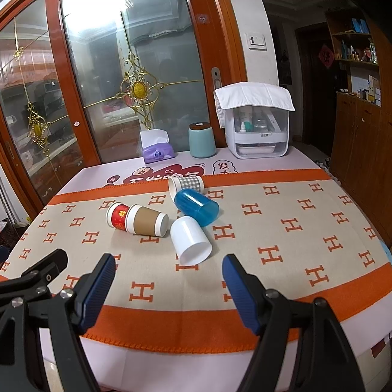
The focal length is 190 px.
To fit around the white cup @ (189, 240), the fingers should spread 2.5 inches.
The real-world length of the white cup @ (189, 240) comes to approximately 4.0 inches.
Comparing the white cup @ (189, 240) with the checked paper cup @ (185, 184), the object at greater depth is the checked paper cup.
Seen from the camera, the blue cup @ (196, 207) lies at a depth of 15.8 inches.
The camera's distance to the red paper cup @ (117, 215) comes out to 16.9 inches.
